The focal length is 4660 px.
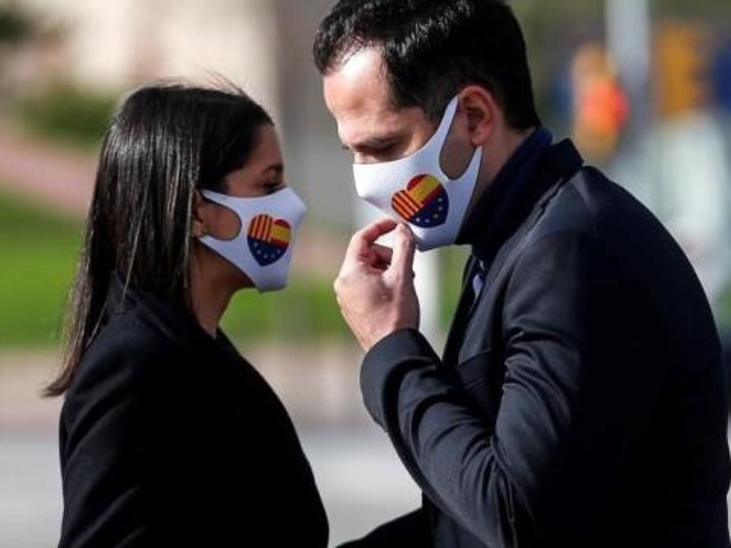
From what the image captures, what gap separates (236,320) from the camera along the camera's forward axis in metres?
66.1

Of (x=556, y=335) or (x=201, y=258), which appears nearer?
(x=556, y=335)

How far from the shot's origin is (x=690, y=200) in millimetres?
71714

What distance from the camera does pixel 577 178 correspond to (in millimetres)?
6052

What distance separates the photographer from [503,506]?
5628 millimetres

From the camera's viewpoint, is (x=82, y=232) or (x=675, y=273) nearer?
(x=675, y=273)

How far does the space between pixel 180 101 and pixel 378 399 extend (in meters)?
1.23

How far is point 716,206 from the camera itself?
74.4 meters

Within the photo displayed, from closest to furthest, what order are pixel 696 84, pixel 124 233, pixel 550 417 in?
pixel 550 417, pixel 124 233, pixel 696 84

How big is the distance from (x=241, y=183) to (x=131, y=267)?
0.22 meters

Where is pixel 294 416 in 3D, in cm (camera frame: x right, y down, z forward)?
(-65, 131, 4276)

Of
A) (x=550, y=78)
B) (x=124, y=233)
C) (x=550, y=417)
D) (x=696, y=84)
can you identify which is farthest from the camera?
(x=550, y=78)

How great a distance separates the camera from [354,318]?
6145 mm

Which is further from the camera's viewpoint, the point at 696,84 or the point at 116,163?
the point at 696,84

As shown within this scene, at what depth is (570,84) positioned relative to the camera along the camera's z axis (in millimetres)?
64203

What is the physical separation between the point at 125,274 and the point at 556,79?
6269 cm

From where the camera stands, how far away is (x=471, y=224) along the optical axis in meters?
6.18

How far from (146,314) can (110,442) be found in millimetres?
297

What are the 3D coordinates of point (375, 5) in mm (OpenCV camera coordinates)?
(13, -356, 6176)

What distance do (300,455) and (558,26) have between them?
72371 mm

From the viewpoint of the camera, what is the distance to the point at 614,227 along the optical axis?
5.83 m

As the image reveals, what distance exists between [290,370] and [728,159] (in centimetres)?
2683

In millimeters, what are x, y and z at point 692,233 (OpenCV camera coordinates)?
(2865, -354, 40888)
